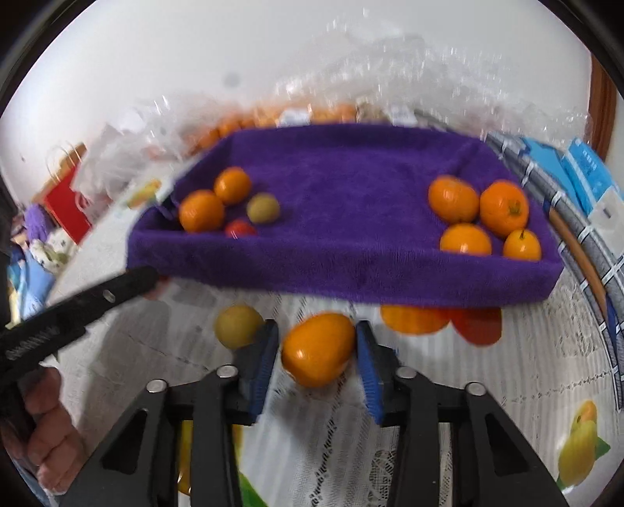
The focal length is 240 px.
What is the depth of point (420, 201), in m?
0.185
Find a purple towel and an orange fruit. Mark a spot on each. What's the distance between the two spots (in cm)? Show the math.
Purple towel: at (351, 269), depth ≈ 12.5 cm
Orange fruit: at (318, 349), depth ≈ 9.7 cm
Difference in the image plane ≈ 3.8 cm
Depth difference = 12.5 − 9.7 = 2.8 cm
Straight-line distance = √(difference in the image plane² + depth difference²) = √(3.8² + 2.8²) = 4.7 cm
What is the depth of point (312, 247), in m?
0.123
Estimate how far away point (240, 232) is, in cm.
15.6
